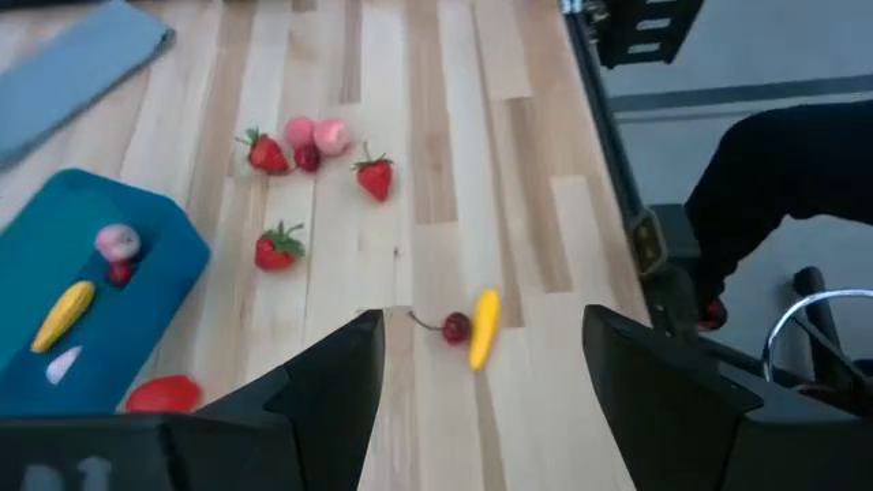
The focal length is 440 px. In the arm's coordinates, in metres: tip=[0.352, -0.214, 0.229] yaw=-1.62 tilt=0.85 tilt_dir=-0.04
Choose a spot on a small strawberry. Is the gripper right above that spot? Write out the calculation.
Small strawberry: pixel (374, 169)
Going straight down, the gripper lands at: (460, 433)
Offset right in the image ≈ -0.072 m
Offset up in the image ≈ 0.214 m
Image right, in the arm's axes = (cos(yaw), sin(yaw)) = (cos(-1.62), sin(-1.62)) = (-0.049, -0.999)
Image up, in the arm's axes = (-sin(yaw), cos(yaw)) = (0.999, -0.049)
Move = offset right × image right + offset up × image up = -0.072 × (-0.049, -0.999) + 0.214 × (0.999, -0.049) = (0.217, 0.061) m
New position = tip + move = (0.352, -0.214) + (0.217, 0.061) = (0.569, -0.153) m
Distance to move = √(0.217² + 0.061²) = 0.225 m
Lined up (within 0.02 m)? 0.225 ≥ 0.02, so no
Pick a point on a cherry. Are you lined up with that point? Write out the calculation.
Cherry: pixel (456, 329)
Going straight down, the gripper lands at: (460, 433)
Offset right in the image ≈ -0.002 m
Offset up in the image ≈ 0.071 m
Image right, in the arm's axes = (cos(yaw), sin(yaw)) = (cos(-1.62), sin(-1.62)) = (-0.049, -0.999)
Image up, in the arm's axes = (-sin(yaw), cos(yaw)) = (0.999, -0.049)
Move = offset right × image right + offset up × image up = -0.002 × (-0.049, -0.999) + 0.071 × (0.999, -0.049) = (0.071, -0.001) m
New position = tip + move = (0.352, -0.214) + (0.071, -0.001) = (0.423, -0.215) m
Distance to move = √(0.071² + (-0.001)²) = 0.071 m
Lined up (within 0.02 m)? 0.071 ≥ 0.02, so no
